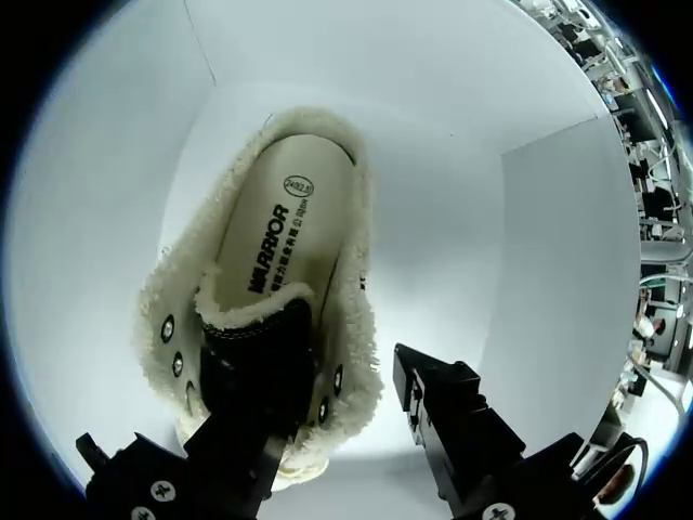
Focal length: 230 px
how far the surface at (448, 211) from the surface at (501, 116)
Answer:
Estimated: 10.0 cm.
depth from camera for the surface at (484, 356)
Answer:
Close to 18.0 cm.
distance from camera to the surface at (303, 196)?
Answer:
It's 11.4 cm away.
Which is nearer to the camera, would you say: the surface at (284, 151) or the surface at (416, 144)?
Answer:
Looks like the surface at (284, 151).
